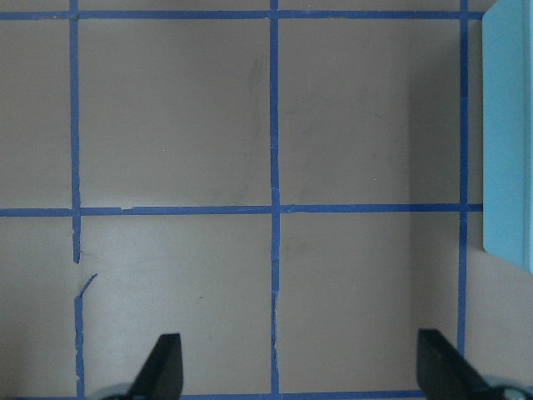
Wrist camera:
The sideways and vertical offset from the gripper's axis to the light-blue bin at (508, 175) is 26 cm right and 6 cm up.
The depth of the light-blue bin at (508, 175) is 43 cm.
